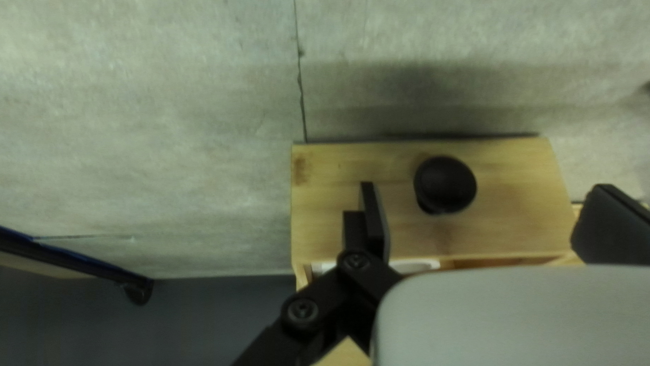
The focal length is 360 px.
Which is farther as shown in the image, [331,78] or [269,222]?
[269,222]

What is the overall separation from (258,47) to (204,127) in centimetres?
7.2

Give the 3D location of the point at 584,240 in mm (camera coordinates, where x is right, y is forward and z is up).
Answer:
(104, 145, -22)

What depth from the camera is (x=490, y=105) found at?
194mm

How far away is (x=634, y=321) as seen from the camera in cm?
6.8

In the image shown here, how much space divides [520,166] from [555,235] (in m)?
0.042

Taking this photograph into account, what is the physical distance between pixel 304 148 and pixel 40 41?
0.413 feet

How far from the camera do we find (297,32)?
0.143 metres

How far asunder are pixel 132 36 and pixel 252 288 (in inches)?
24.03

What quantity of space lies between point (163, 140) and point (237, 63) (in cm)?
8.7

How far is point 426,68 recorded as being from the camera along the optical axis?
0.165 metres

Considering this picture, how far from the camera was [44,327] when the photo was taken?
671 mm

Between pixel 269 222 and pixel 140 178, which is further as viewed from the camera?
pixel 269 222

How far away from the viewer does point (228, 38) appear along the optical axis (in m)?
0.144

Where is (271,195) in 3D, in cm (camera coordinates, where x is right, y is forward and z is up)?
(-4.5, 30.2, -0.9)

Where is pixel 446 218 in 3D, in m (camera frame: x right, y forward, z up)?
(0.064, 0.192, -0.018)

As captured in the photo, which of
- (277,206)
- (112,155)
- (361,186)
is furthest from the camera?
(277,206)

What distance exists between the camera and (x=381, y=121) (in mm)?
204

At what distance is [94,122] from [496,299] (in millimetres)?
209

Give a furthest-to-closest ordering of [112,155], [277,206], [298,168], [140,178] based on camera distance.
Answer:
[277,206] → [140,178] → [112,155] → [298,168]

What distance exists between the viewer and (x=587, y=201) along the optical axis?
5.71 inches

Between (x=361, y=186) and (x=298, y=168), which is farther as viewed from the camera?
(x=298, y=168)

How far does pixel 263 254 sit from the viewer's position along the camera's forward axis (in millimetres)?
516
